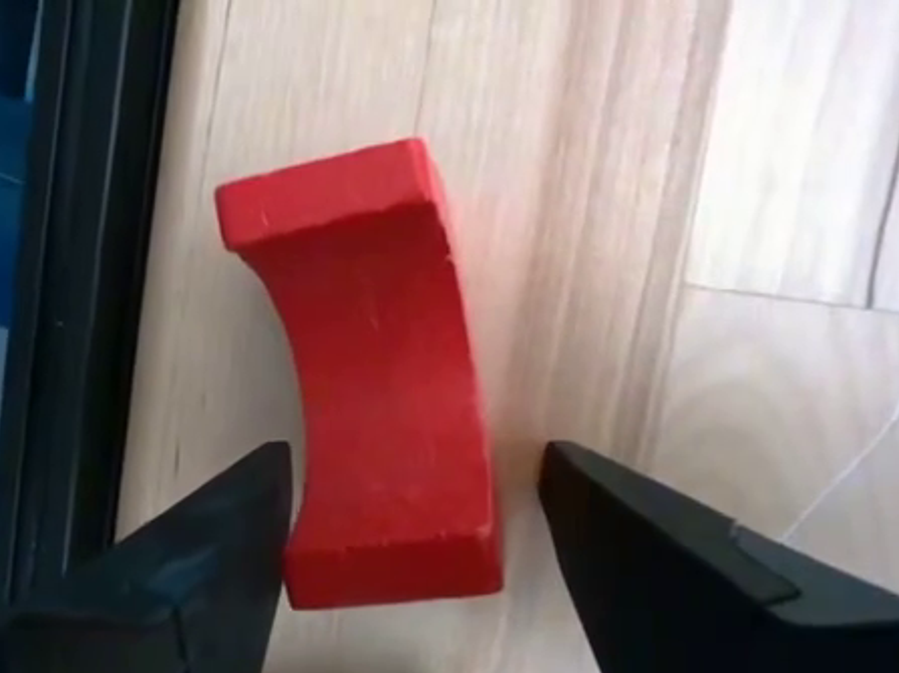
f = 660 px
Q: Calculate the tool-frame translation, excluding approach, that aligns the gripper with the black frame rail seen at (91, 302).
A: The sideways and vertical offset from the gripper's axis to the black frame rail seen at (91, 302) is 62 mm to the left and 23 mm up.
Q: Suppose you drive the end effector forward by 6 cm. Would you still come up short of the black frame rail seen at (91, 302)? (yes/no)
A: no
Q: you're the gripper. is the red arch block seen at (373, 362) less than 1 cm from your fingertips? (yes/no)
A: no
